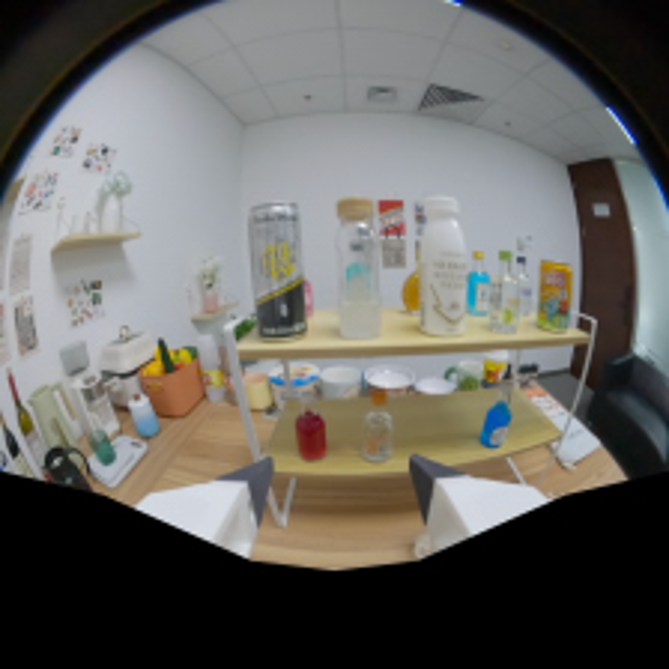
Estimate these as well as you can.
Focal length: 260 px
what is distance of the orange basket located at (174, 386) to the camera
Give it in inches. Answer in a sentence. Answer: Seen from the camera, the orange basket located at (174, 386) lies at a depth of 25.0 inches.
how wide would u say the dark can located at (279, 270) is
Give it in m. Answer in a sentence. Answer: The dark can located at (279, 270) is roughly 0.049 metres across.
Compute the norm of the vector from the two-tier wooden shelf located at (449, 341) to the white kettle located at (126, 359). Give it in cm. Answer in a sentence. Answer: A string stretched from the two-tier wooden shelf located at (449, 341) to the white kettle located at (126, 359) would measure 84.4 centimetres.
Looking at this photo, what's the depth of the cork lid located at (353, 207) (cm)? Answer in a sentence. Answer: Relative to the camera, the cork lid located at (353, 207) sits at a depth of 23.3 centimetres.
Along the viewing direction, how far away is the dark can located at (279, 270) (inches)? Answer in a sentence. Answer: The dark can located at (279, 270) has a depth from the camera of 9.7 inches.
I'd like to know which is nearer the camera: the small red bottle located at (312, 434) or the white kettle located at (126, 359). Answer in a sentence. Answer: In this photo, of the small red bottle located at (312, 434) and the white kettle located at (126, 359), the one closer to the camera is the small red bottle.
